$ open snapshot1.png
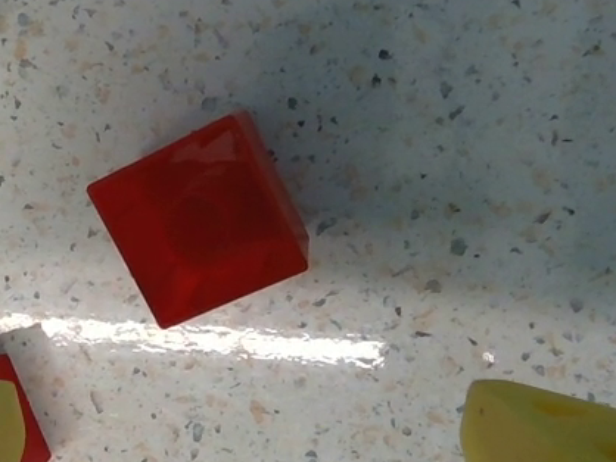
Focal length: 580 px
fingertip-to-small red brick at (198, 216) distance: 3.5 centimetres
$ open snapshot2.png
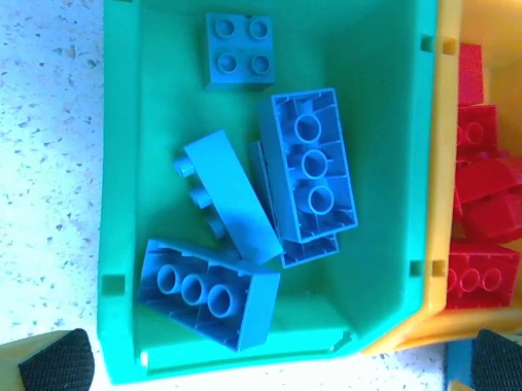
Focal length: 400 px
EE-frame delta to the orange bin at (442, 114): right 6.2 centimetres, up 3.4 centimetres and forward 8.9 centimetres
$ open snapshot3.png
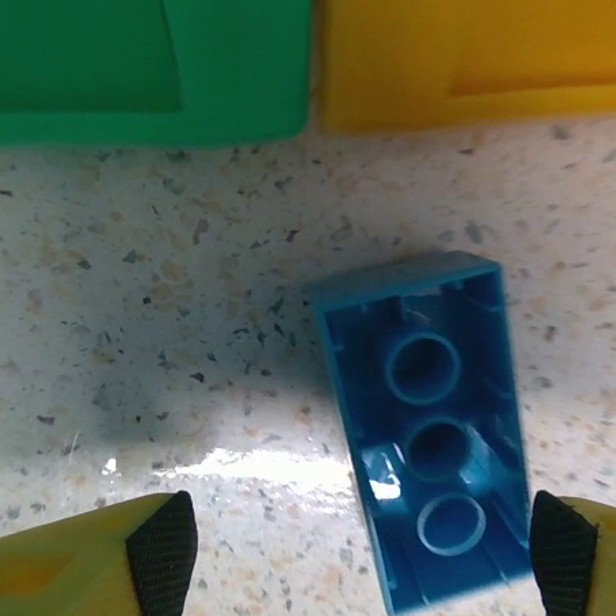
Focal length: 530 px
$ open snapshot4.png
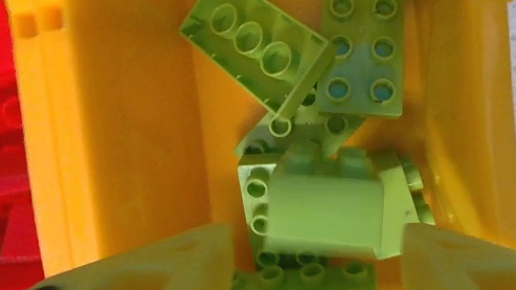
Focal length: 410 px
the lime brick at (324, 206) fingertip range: 2.8 centimetres
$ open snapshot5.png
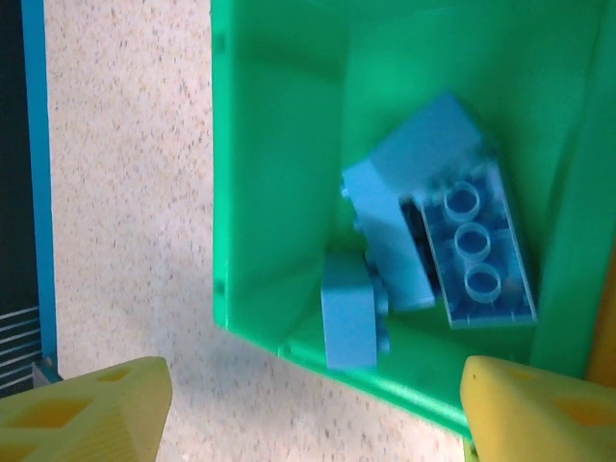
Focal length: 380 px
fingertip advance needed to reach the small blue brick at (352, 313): 4.0 centimetres
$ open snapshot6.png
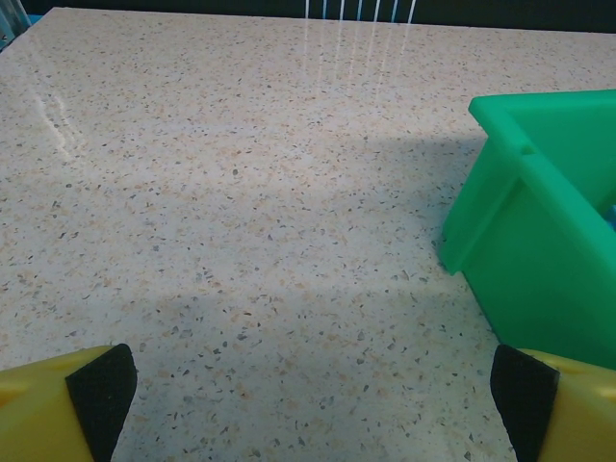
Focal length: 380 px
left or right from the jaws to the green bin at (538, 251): right
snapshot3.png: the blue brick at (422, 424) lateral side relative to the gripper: right
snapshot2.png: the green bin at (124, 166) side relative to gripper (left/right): left
